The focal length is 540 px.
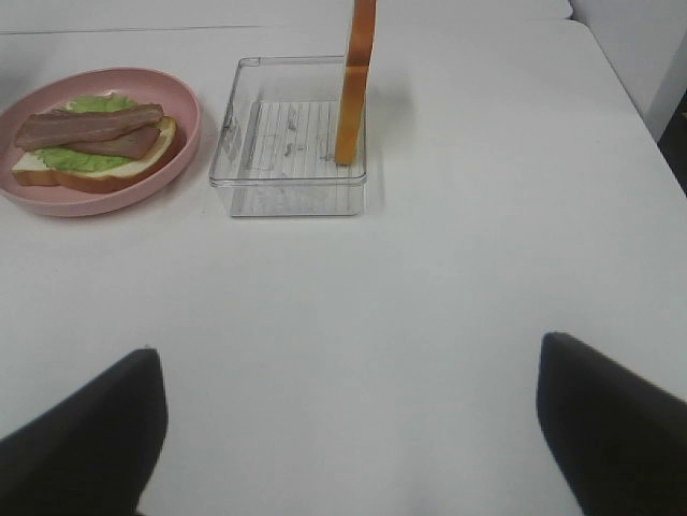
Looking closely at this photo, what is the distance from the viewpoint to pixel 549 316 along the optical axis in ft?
1.319

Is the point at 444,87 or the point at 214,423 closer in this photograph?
the point at 214,423

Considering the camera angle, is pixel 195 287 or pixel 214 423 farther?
pixel 195 287

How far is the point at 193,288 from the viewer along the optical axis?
430 millimetres

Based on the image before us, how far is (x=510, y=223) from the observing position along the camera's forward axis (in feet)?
1.519

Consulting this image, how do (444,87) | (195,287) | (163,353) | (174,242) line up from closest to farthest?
(163,353)
(195,287)
(174,242)
(444,87)

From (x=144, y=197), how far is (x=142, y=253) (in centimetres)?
5.9

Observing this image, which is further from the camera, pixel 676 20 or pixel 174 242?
pixel 676 20

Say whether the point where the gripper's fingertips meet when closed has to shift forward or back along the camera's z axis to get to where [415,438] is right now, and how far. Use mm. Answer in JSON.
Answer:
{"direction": "forward", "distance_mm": 226}

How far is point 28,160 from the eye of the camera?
50.0 cm

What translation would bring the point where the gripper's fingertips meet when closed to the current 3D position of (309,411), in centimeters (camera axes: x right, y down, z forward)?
(-2.3, 8.4, 24.1)

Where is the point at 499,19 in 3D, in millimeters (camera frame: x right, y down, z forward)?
(197, -276, 683)

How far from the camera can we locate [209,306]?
1.373 feet

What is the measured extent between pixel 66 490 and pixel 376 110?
0.529 m

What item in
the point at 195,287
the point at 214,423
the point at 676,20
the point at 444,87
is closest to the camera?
the point at 214,423

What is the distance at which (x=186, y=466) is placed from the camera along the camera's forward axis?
34.2 cm

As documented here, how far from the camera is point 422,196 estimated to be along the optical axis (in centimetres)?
48.9

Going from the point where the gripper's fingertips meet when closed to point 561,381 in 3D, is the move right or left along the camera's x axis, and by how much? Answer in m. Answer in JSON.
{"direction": "right", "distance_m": 0.044}

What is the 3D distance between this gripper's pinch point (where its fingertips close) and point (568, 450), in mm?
48

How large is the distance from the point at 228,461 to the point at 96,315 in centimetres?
16.2

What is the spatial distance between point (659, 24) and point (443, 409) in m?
0.436

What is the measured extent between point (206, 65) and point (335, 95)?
172mm

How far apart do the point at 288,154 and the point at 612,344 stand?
328mm

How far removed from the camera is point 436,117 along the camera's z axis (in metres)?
0.562

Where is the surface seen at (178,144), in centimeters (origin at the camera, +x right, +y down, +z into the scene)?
(-16.3, -9.3, 53.2)

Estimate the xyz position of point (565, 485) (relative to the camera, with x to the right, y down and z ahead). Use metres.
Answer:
(0.133, 0.148, 0.325)

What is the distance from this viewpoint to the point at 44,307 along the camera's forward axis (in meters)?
0.424
